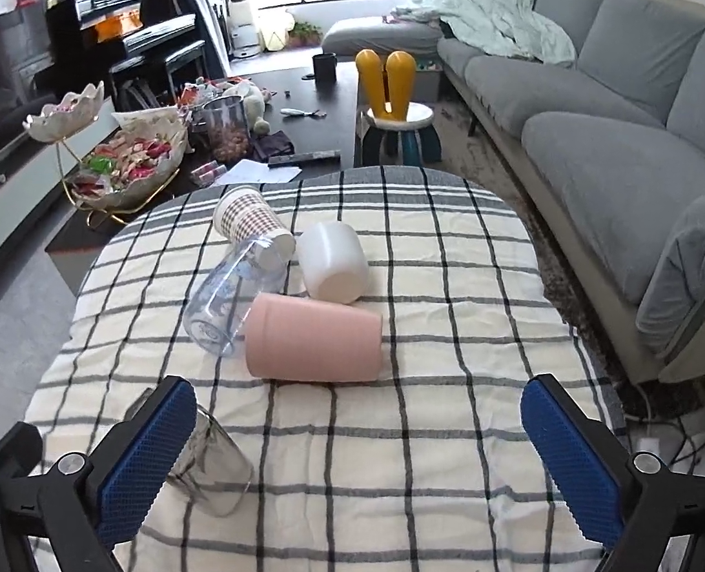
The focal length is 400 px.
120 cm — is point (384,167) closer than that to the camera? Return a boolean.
True
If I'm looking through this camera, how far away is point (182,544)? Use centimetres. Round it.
Approximately 24 cm.
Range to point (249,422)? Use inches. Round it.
Approximately 13 in.
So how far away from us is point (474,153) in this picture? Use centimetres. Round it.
Approximately 167 cm.
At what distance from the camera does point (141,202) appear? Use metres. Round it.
Approximately 0.69 m.
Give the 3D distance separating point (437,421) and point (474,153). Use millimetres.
Approximately 1602 mm.
